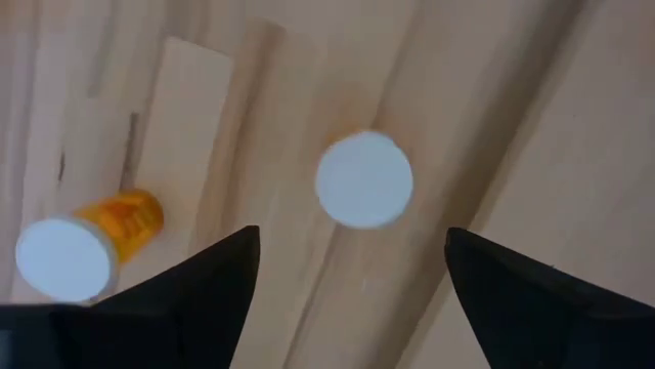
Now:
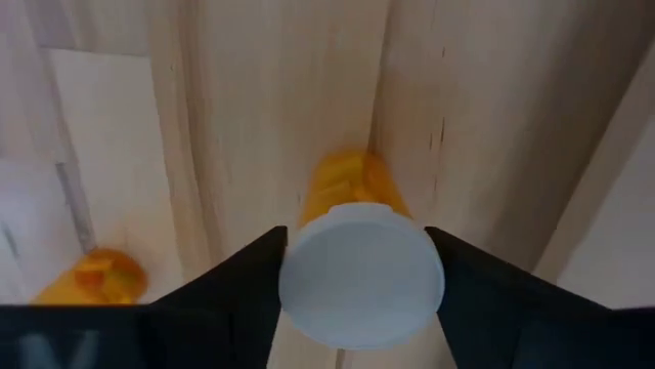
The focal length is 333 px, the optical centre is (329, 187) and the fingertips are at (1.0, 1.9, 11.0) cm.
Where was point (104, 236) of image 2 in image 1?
[143, 181]
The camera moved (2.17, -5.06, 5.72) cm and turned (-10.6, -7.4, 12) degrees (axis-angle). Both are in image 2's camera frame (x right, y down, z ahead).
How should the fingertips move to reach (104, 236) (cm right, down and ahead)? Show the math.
Match in image 1: (143, 181)
Lens distortion: small
With the camera's turn undone = (143, 181) rotated by (10.6, 7.4, -12) degrees = (191, 154)
Shift in x = 191 - 104 = 87 px
Pixels from centre = 191 - 329 = -138 px
Depth = (focal length · move right - pixels from centre · move ahead) / shift = (333 · 2.17 - (-138) · 5.72) / 87 = (722.61 - (-789.36)) / 87 = 1511.97 / 87 = 17.4 cm
Right of the camera = (x - centre x) · depth / focal length = (104 - 329) · 17.4 / 333 = -11.8 cm
Down from the camera = (y - centre y) · depth / focal length = (236 - 187) · 17.4 / 333 = 2.6 cm
From the fingertips = (right, down, depth) - fingertips = (-11.8, 2.6, 17.4) - (1.0, 1.9, 11.0) = (-12.8, 0.7, 6.4) cm
Between the fingers? no
